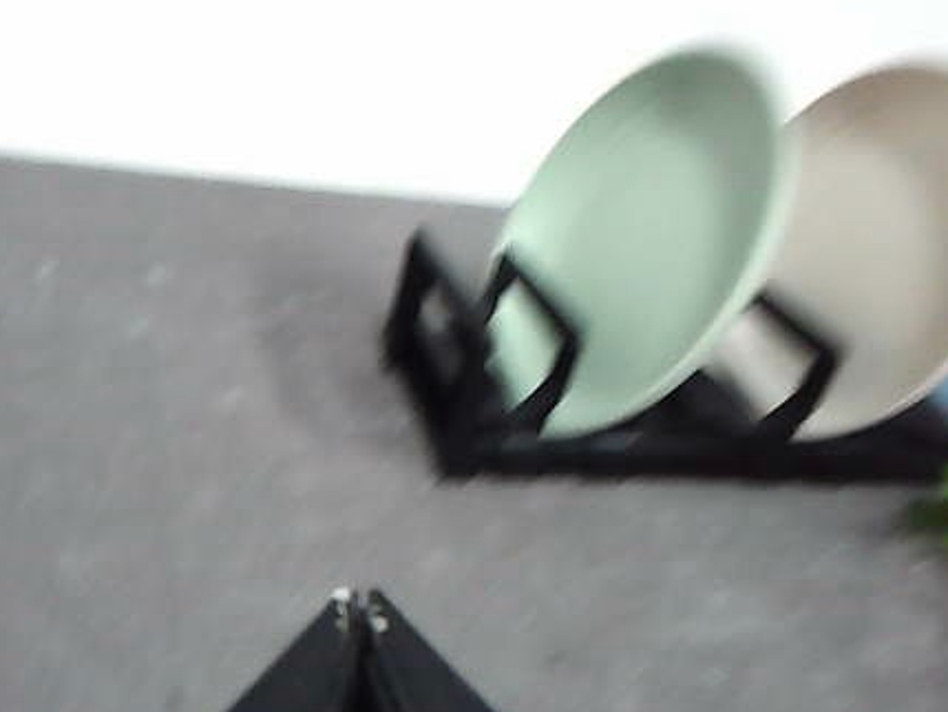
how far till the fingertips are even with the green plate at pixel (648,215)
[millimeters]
approximately 416 millimetres
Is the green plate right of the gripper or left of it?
right
